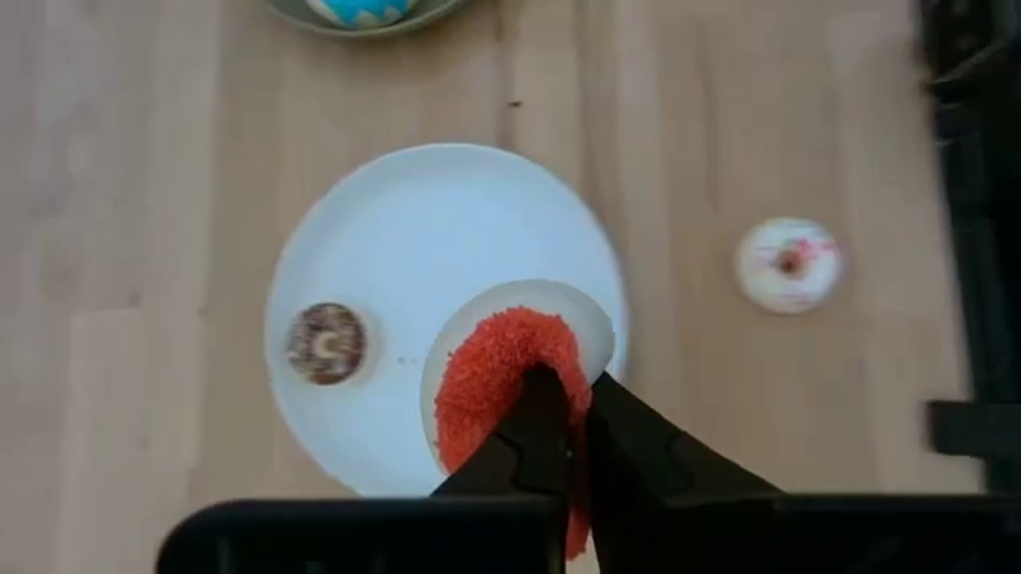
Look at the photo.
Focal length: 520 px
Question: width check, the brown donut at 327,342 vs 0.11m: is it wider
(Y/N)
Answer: N

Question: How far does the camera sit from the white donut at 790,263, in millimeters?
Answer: 265

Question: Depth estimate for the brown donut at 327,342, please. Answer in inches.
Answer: 11.3

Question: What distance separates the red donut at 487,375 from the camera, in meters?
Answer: 0.101

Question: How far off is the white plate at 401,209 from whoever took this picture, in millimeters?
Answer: 303

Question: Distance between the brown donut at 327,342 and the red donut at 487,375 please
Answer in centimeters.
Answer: 21.2

